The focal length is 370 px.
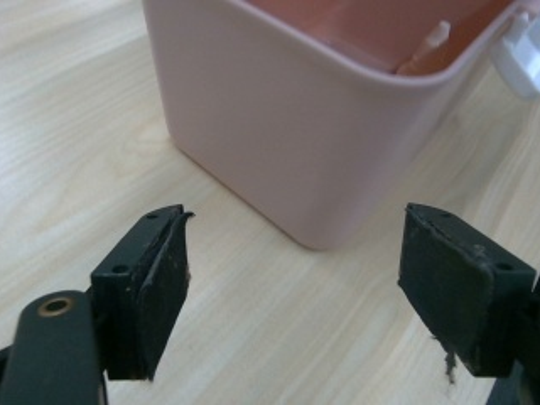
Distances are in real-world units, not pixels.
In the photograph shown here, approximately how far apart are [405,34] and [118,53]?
24.5 cm

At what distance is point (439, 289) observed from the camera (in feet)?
0.271

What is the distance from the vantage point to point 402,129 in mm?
130

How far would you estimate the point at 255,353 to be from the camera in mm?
184

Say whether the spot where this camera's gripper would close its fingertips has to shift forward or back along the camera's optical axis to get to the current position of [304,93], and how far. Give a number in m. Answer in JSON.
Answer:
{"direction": "forward", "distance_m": 0.022}

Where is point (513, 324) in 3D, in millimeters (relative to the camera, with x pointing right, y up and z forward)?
(46, -23, 68)

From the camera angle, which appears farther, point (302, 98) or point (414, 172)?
point (414, 172)

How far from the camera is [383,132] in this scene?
0.429 ft

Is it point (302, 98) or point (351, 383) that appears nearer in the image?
point (302, 98)

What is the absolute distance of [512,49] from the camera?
0.146 metres

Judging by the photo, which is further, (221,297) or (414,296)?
(221,297)

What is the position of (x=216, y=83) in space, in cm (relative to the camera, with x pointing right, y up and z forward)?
(-2.5, 5.6, 17.1)

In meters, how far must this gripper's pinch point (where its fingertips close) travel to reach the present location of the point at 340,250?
0.119

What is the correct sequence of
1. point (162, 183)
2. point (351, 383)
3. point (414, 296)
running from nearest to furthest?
point (414, 296), point (351, 383), point (162, 183)

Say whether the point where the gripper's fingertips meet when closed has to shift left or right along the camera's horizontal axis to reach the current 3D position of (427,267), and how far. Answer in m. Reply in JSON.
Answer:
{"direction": "right", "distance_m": 0.029}

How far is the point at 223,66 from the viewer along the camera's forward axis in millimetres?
159

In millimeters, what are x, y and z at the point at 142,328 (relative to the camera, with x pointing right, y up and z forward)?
(-24, -24, 68)

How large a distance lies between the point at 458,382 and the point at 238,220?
147mm

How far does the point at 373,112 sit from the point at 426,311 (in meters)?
0.066

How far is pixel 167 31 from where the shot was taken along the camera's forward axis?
0.554 feet

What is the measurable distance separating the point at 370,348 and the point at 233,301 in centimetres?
7.6

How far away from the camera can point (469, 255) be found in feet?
0.241

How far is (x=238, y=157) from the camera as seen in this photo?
20.4 centimetres

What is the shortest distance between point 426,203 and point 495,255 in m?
0.194

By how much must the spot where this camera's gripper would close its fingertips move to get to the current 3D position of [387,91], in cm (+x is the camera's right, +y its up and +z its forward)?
(2.7, 4.1, 0.1)

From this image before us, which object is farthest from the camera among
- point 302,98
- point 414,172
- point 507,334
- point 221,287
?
point 414,172

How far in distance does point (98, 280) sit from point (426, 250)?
7.2 centimetres
